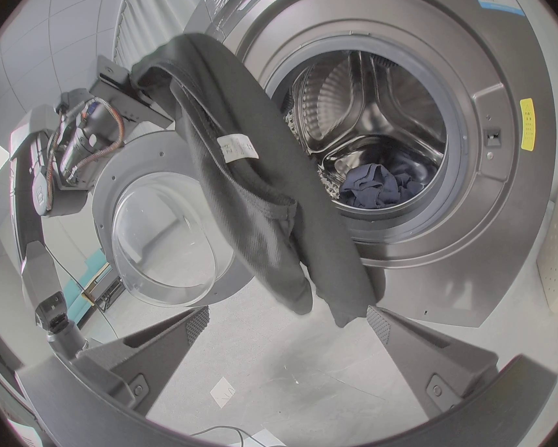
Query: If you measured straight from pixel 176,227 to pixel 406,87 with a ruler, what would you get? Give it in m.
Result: 0.641 m.
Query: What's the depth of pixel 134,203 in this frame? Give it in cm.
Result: 29.2 cm.
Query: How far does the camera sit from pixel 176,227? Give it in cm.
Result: 34.5 cm.
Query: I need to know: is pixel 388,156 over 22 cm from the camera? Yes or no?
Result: Yes.
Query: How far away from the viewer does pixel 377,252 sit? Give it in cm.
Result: 30.2 cm.
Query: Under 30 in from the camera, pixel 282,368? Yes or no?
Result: Yes.
